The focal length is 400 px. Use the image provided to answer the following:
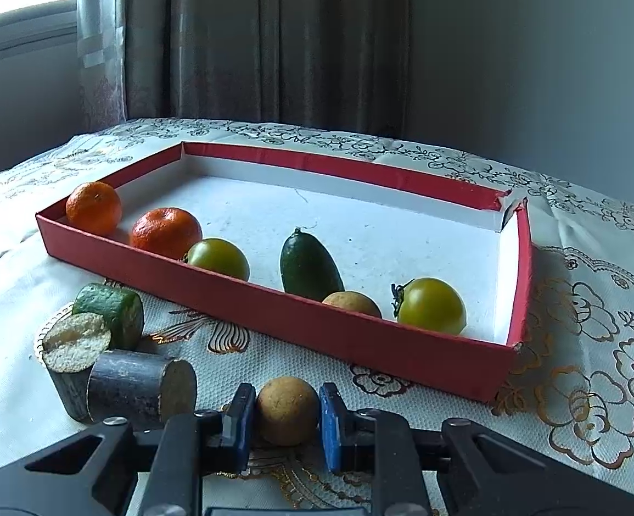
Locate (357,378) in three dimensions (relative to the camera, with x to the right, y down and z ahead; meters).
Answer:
(0.019, 0.055, 0.183)

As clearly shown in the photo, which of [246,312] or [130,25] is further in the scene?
[130,25]

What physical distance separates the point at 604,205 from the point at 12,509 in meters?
0.582

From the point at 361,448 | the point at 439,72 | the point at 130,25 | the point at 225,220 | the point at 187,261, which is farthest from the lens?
the point at 439,72

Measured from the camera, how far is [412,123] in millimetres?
1232

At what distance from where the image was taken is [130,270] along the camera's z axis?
0.723ft

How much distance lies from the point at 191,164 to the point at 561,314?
1.154ft

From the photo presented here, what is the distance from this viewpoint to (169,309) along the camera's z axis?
0.218 meters

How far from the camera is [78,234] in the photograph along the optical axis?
0.227 m

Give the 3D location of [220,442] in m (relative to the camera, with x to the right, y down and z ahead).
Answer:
(-0.022, 0.043, 0.087)

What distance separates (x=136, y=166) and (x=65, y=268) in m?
0.128

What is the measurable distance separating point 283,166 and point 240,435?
11.83 inches

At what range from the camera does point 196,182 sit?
0.378 metres

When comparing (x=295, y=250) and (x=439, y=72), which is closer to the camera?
(x=295, y=250)

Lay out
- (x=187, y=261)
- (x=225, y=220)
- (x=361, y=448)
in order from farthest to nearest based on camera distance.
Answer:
(x=225, y=220) → (x=187, y=261) → (x=361, y=448)

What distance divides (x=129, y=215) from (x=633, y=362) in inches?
15.16

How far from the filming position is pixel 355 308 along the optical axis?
0.601ft

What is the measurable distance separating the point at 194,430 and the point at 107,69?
0.821m

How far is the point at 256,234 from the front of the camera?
0.963ft

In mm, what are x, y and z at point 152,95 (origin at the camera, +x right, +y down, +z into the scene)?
(-313, -325, 717)

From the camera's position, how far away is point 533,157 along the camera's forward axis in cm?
98.3

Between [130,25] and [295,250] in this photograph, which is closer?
[295,250]

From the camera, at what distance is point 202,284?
7.83 inches
